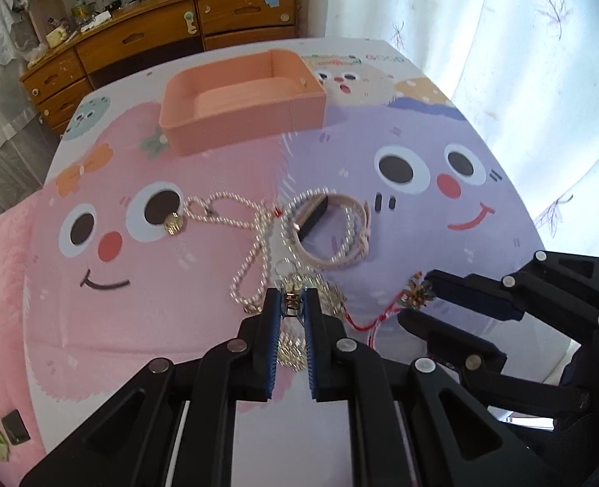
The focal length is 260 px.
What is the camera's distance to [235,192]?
0.781 ft

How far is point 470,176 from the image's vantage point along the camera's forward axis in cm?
26.1

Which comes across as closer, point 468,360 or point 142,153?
point 468,360

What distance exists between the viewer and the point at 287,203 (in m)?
0.235

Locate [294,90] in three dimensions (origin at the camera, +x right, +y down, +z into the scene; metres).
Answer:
(-0.006, -0.205, 0.303)

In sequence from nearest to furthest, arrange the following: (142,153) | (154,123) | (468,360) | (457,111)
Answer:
1. (468,360)
2. (142,153)
3. (154,123)
4. (457,111)

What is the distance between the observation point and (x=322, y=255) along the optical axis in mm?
216

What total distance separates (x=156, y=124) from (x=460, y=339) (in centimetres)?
38.1

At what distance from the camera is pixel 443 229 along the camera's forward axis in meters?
0.230

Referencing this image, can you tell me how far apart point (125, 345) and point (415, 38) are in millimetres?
619

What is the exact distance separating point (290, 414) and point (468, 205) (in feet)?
0.895

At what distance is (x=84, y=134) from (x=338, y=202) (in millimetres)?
411

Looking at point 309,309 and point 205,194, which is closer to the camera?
point 309,309

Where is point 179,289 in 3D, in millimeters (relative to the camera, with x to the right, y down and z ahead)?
(-101, 40, 199)

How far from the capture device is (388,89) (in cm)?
32.2

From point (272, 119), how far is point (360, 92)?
15.9 cm

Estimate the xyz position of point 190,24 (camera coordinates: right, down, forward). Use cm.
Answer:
(-36.7, -73.0, 57.0)

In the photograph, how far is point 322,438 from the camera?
6.19 inches

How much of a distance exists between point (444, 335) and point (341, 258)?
12.0cm

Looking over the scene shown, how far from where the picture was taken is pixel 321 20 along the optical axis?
0.480m

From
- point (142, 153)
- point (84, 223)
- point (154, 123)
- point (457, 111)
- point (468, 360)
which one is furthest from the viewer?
point (457, 111)

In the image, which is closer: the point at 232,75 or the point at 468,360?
the point at 468,360

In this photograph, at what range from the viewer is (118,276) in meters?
0.199
